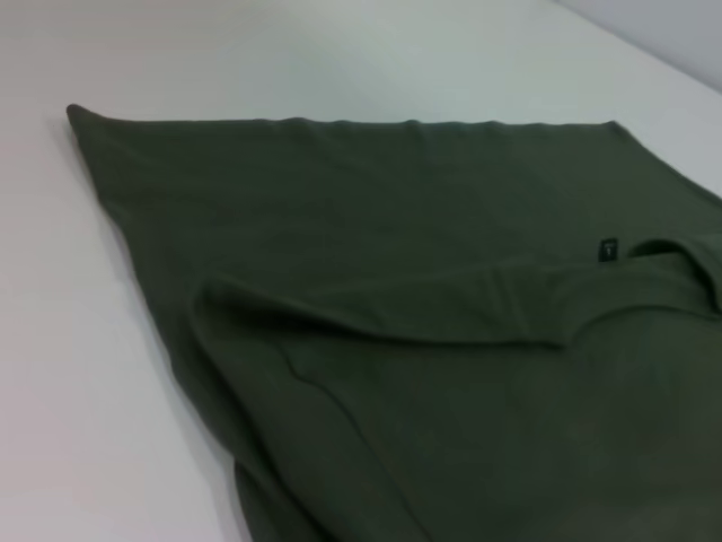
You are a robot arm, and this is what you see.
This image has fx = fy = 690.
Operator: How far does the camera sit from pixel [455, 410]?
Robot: 12 inches
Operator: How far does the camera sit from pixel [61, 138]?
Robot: 17 inches
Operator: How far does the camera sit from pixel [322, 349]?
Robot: 13 inches
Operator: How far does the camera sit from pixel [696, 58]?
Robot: 37 inches
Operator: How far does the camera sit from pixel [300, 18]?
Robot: 29 inches
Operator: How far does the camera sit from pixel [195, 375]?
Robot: 12 inches
